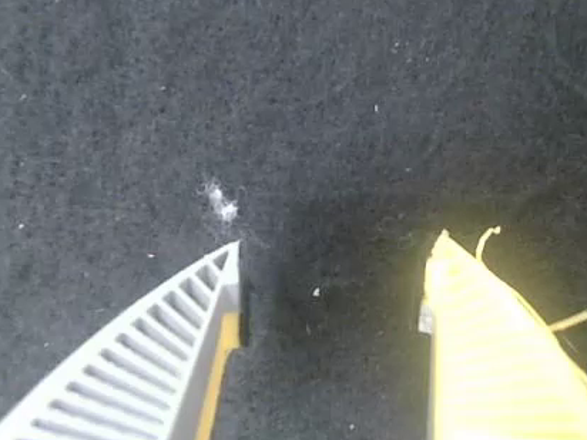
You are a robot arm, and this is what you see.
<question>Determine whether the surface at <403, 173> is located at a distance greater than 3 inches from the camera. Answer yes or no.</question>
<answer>Yes.</answer>
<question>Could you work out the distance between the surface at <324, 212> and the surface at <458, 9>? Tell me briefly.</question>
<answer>It's about 2.0 inches.</answer>
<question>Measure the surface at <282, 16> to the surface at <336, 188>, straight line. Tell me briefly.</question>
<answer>Around 1.5 inches, point to point.</answer>
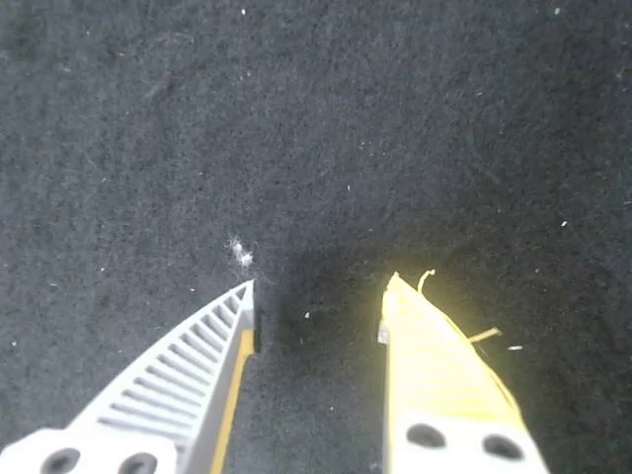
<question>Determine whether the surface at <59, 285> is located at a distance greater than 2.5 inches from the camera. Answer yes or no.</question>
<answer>Yes.</answer>
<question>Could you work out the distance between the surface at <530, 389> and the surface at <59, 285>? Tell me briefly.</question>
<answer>It's about 5.8 inches.</answer>
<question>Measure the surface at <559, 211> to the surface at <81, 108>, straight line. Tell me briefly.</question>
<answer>Around 5.7 inches, point to point.</answer>
